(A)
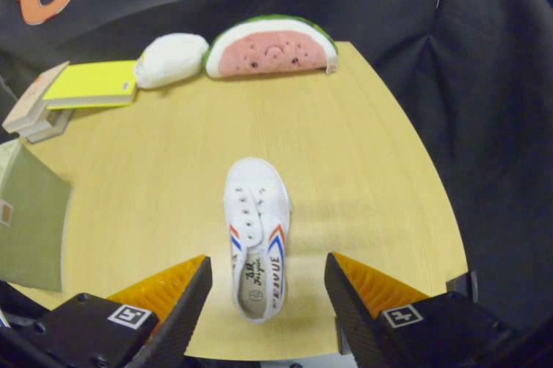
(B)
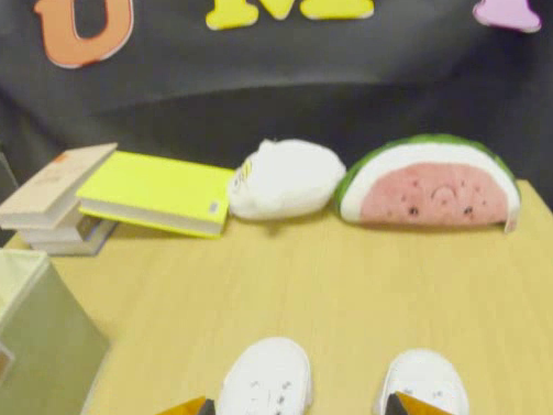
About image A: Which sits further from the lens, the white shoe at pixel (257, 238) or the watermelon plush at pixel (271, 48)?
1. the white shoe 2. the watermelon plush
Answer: 2.
